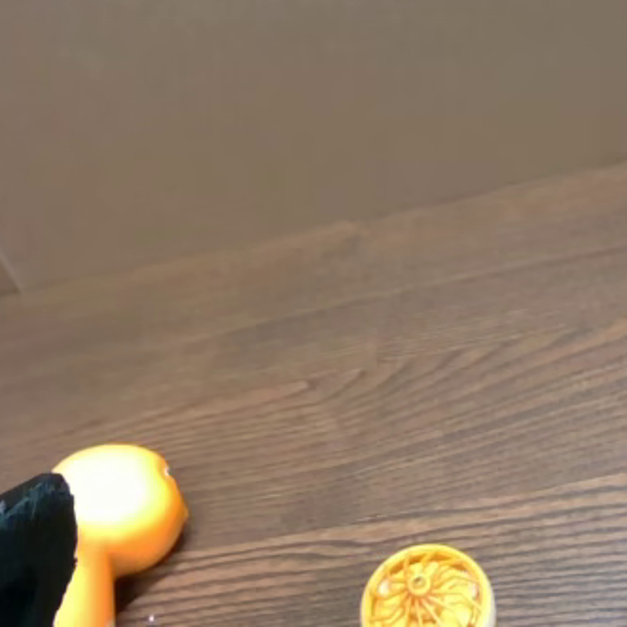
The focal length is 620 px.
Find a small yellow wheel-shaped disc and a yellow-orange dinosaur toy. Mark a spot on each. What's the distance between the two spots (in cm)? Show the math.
Small yellow wheel-shaped disc: pixel (429, 591), depth ≈ 23.5 cm
Yellow-orange dinosaur toy: pixel (114, 502), depth ≈ 27.8 cm
Offset across the image ≈ 14.1 cm
Depth offset = 27.8 - 23.5 = 4.3 cm
Total distance = √(offset across the image² + depth offset²) = √(14.1² + 4.3²) = 14.7 cm
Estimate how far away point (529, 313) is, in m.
0.415
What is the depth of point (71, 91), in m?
0.546
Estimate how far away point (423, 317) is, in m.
0.438
